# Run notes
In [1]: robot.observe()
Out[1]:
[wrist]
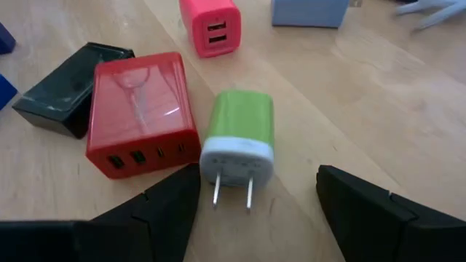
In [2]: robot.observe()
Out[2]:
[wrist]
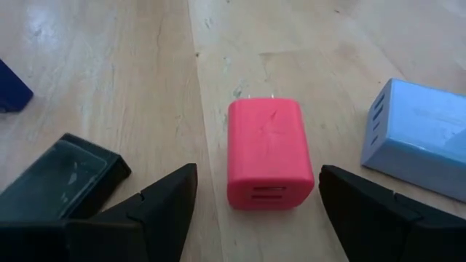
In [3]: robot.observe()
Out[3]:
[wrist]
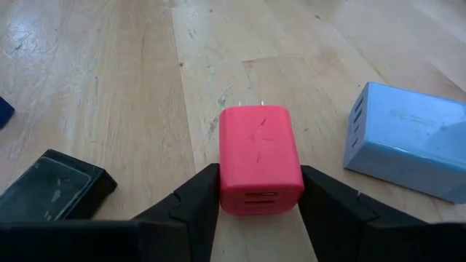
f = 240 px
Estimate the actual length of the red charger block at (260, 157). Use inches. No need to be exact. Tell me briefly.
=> Physically, the red charger block at (260, 157) is about 2 inches in length.
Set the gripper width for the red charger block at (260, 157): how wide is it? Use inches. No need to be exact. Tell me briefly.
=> The red charger block at (260, 157) is roughly 1 inch across.
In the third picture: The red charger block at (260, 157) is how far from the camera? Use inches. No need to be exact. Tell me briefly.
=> The depth of the red charger block at (260, 157) is 3 inches.
